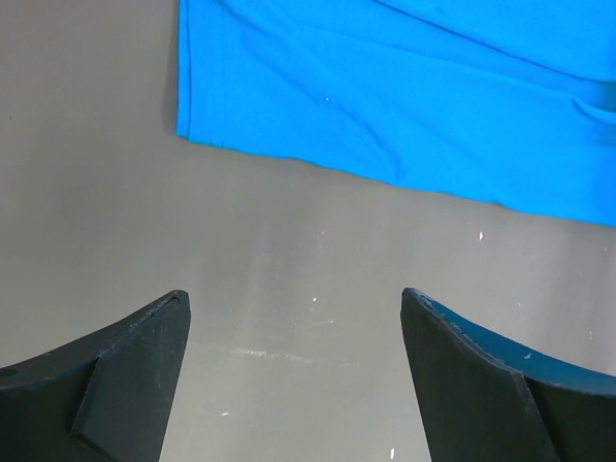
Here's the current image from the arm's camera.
Question: Would the hand remain short of the blue cloth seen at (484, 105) following a 8.6 cm forward move along its axis?
A. Yes B. No
Answer: A

Question: In this wrist-cam shot, is the blue cloth right of the fingers?
A. Yes B. No
Answer: A

